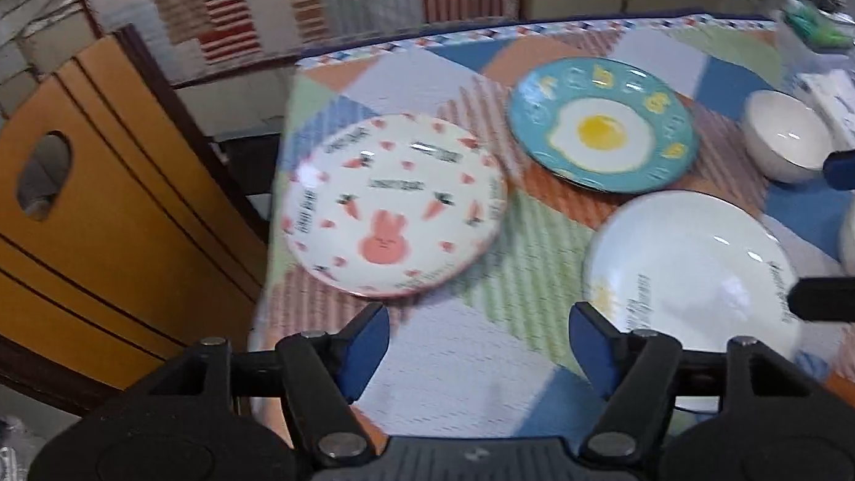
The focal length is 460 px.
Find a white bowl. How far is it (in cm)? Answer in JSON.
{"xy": [788, 139], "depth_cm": 43.6}
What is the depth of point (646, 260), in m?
0.36
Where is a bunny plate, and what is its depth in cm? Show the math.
Pixel: (394, 203)
Edges: (288, 243), (499, 167)
Size in the image = √((499 − 288)² + (243 − 167)²) = 224 px
Physical size ≈ 19.7 cm
Depth = focal length × physical size ÷ size in the image = 460 × 19.7 ÷ 224 = 40.5 cm
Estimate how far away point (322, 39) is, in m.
1.26
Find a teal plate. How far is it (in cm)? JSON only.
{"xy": [607, 125], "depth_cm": 47.4}
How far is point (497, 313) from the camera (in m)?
0.36
